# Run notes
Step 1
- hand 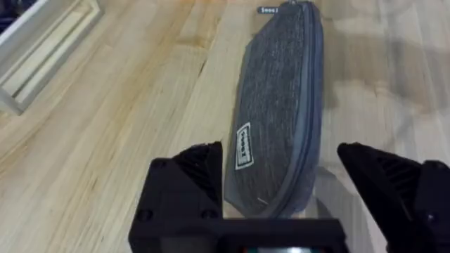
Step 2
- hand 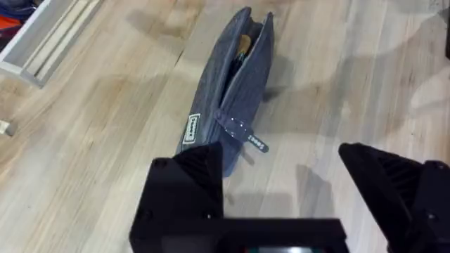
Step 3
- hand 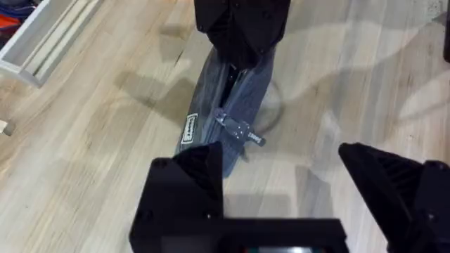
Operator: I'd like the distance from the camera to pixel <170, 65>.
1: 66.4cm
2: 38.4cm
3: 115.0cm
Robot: 2
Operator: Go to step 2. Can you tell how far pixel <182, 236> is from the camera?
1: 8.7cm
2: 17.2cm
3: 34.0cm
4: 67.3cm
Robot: 1
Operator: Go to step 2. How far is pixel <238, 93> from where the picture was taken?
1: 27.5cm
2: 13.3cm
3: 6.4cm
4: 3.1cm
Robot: 1
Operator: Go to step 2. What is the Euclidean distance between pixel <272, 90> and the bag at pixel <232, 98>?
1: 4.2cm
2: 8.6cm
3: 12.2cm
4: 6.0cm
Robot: 3
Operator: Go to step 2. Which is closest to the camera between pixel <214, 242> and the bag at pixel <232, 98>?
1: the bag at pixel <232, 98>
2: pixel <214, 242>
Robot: 2
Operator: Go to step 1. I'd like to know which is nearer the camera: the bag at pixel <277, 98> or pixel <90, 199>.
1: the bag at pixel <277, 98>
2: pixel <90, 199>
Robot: 1
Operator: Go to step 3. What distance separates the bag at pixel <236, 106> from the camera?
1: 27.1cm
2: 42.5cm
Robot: 1
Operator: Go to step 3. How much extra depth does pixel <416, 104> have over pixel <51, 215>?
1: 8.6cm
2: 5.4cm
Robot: 2
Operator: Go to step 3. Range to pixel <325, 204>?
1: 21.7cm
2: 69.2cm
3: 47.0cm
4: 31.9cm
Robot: 4
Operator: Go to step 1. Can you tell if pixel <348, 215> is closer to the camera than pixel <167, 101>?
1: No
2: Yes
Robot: 2
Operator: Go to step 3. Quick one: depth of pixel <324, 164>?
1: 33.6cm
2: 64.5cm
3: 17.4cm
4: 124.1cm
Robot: 1
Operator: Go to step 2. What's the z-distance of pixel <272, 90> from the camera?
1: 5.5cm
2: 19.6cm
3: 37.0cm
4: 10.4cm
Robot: 3
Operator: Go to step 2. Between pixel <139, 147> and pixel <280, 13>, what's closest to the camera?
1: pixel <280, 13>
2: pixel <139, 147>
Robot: 2
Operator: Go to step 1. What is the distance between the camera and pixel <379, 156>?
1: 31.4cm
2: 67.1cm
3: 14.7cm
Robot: 3
